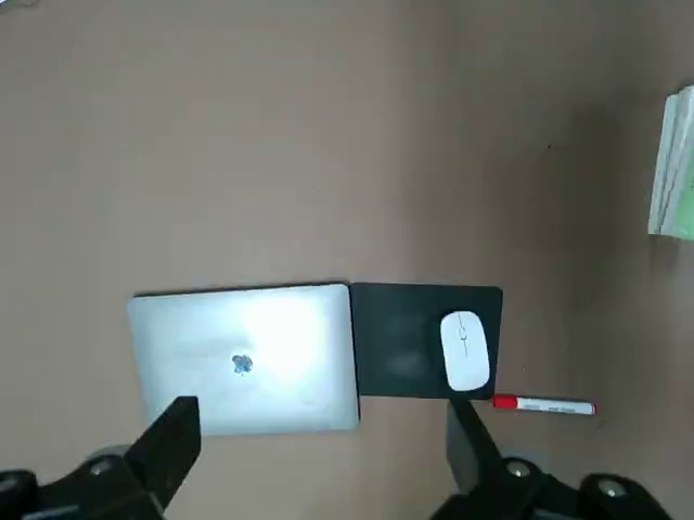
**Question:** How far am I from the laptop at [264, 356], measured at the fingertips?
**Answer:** 0.443 meters

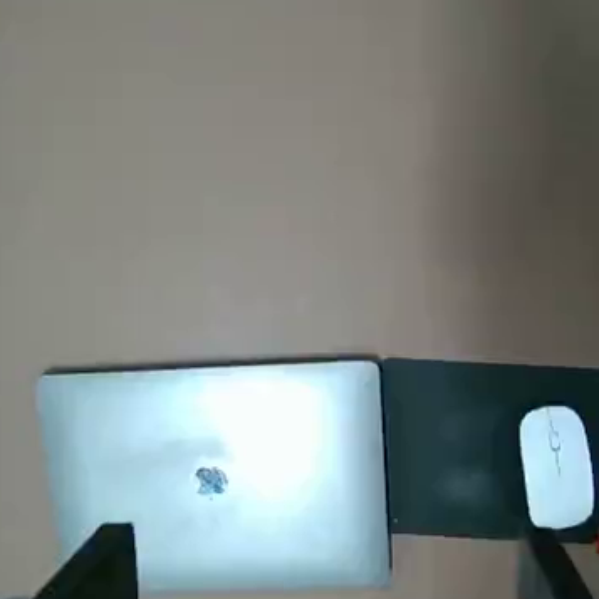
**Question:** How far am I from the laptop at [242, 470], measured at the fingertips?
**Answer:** 0.442 meters

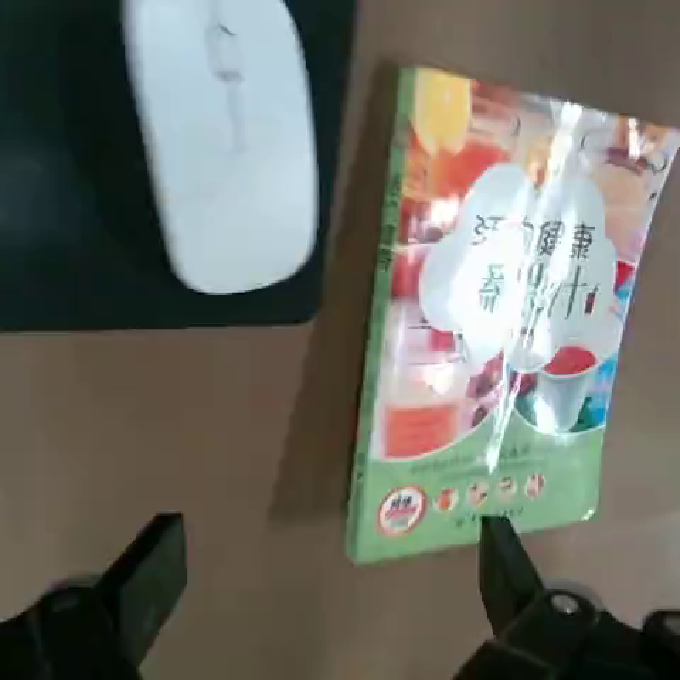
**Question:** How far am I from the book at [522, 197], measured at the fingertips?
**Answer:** 0.191 meters

